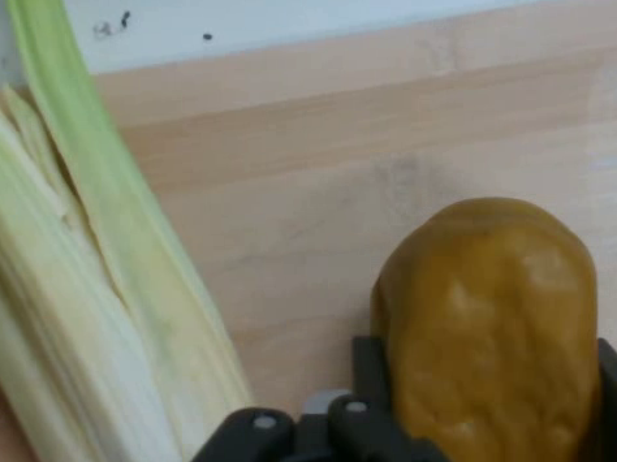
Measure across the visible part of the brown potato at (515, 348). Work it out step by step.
True size ~ 4.1 cm
Endpoints: (385, 354), (596, 345)
Apparent size = sqrt((596 - 385)**2 + (354 - 345)**2) = 211 px
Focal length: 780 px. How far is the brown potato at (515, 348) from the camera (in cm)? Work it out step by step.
Depth = focal length * true size / apparent size = 780 * 4.1 / 211 = 15.2 cm
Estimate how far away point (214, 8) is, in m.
0.268
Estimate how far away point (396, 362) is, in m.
0.154
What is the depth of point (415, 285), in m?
0.157
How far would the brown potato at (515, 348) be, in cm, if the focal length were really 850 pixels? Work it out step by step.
Depth = focal length * true size / apparent size = 850 * 4.1 / 211 = 16.5 cm
